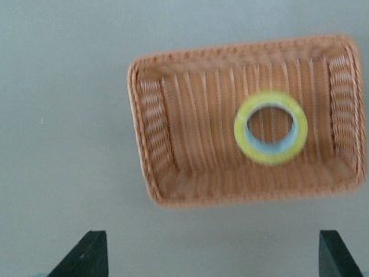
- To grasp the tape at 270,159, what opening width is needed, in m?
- Around 0.110 m, I'd say.
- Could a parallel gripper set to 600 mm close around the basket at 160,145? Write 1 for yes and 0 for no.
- 1
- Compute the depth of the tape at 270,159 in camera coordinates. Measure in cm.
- Roughly 56.1 cm from the viewpoint.
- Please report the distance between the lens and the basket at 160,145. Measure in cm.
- Its depth is about 58.1 cm.
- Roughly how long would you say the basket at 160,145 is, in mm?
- About 342 mm.
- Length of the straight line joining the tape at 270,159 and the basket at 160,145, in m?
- Roughly 0.177 m.
